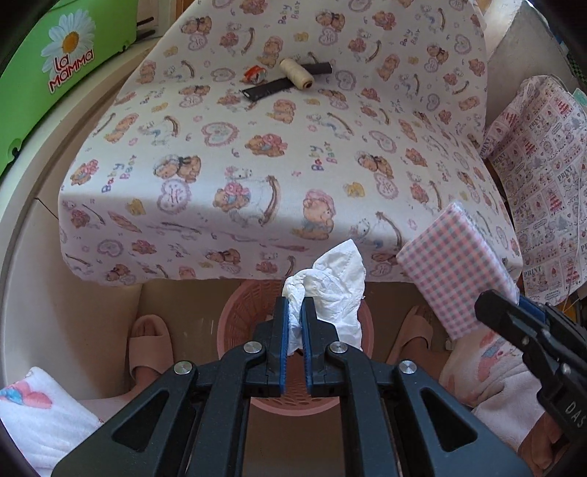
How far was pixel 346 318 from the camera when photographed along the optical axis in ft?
0.41

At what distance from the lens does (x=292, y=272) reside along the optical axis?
0.25 meters

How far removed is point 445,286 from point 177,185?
7.13 inches

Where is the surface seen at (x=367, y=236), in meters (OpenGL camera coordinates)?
(0.053, 0.006, -0.155)

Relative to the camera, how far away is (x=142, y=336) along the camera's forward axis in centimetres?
38.2

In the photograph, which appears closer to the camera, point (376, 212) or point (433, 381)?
point (433, 381)

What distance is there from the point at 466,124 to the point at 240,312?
0.55 metres

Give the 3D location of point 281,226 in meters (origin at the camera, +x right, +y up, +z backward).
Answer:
(-0.007, 0.012, -0.147)

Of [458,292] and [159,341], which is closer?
[458,292]

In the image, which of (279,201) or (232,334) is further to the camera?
(232,334)

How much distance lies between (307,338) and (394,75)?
0.36 metres

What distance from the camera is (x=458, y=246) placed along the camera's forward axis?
0.309ft

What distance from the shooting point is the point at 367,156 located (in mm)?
191

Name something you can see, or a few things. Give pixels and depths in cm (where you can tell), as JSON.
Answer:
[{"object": "pink basket", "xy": [234, 323]}, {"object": "crumpled tissue", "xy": [330, 289], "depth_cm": 12.6}]

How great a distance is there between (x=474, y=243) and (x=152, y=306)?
59.2cm

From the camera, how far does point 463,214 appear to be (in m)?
0.09

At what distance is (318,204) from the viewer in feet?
0.50

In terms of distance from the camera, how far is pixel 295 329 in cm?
11.2
